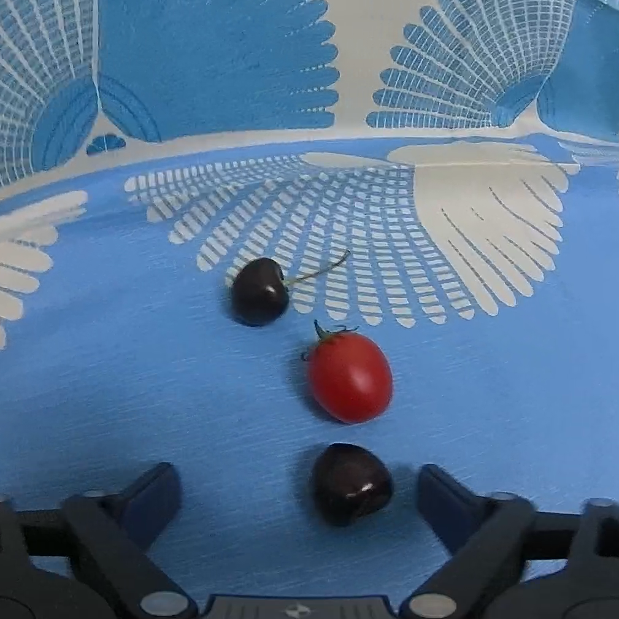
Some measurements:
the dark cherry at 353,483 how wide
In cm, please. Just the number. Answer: 2.5
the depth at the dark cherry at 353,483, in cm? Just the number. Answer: 14.3
